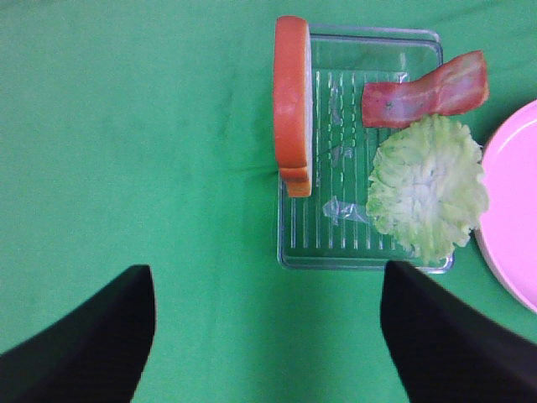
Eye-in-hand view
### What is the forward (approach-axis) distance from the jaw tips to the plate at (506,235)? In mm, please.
Along where the gripper points, the separation between its tips and the plate at (506,235) is 218 millimeters.

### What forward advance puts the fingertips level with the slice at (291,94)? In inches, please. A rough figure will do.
Along the gripper's pointing direction, the slice at (291,94) lies ahead of the fingertips by 5 inches.

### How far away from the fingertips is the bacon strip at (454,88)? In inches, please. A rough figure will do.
The straight-line distance between the gripper tips and the bacon strip at (454,88) is 11 inches.

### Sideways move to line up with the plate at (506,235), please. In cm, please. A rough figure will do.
The horizontal offset in the image from the tool tip to the plate at (506,235) is 21 centimeters to the right.

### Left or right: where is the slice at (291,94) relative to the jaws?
With respect to the fingers, the slice at (291,94) is located on the right.

